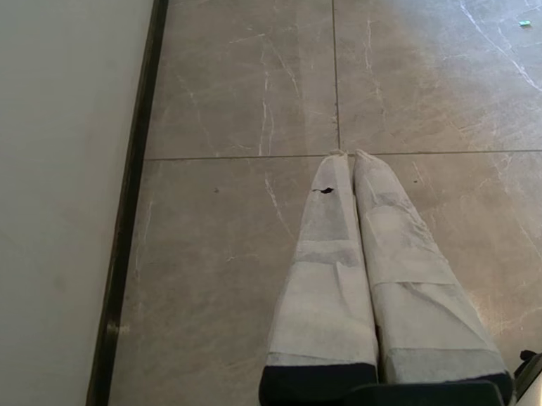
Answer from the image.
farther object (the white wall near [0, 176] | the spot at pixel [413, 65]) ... spot at pixel [413, 65]
